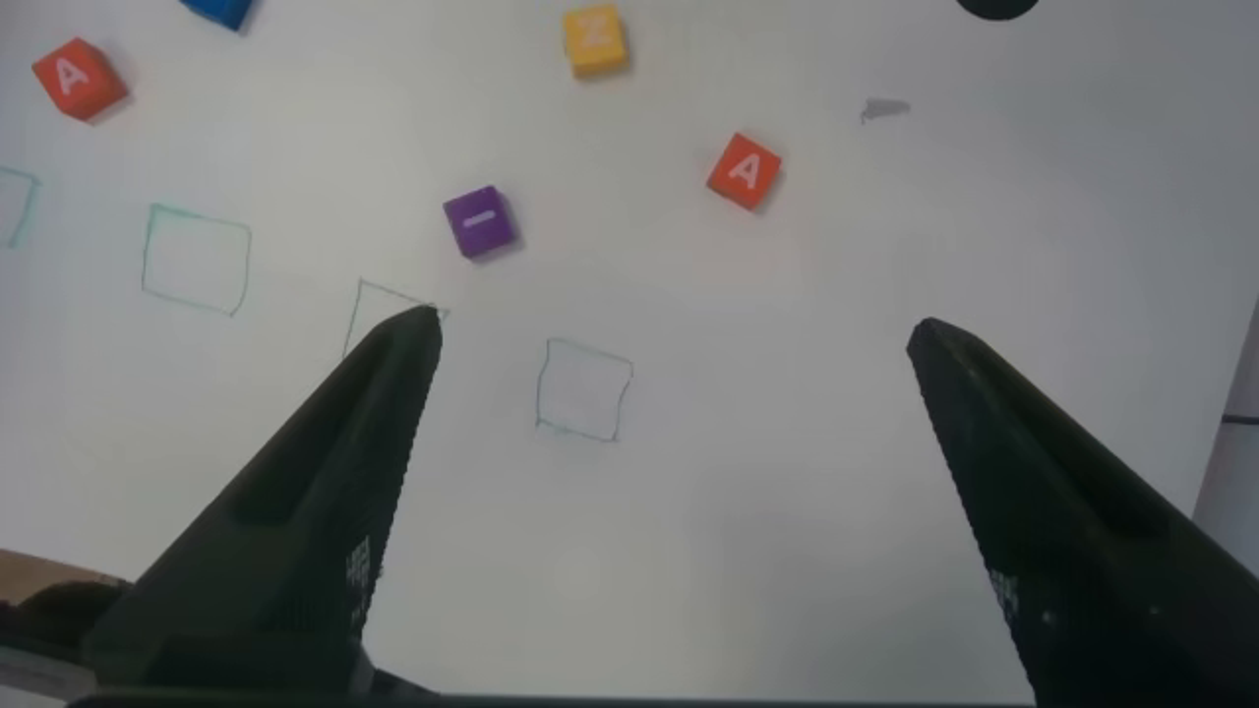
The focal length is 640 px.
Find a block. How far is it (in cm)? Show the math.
Position in the image: (75, 75)
Opposite edges: (51, 98), (107, 62)
Apparent size = √((107 − 51)² + (98 − 62)²) = 67 px
Physical size ≈ 3.4 cm
Distance = focal length × physical size / apparent size = 640 × 3.4 / 67 = 32.5 cm
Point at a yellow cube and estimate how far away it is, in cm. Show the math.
Position in the image: (600, 52)
Opposite edges: (565, 46), (623, 33)
Apparent size = √((623 − 565)² + (46 − 33)²) = 59 px
Physical size ≈ 3.2 cm
Distance = focal length × physical size / apparent size = 640 × 3.2 / 59 = 34.7 cm
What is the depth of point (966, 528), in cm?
36.8
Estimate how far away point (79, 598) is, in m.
0.36
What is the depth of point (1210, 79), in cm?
36.7
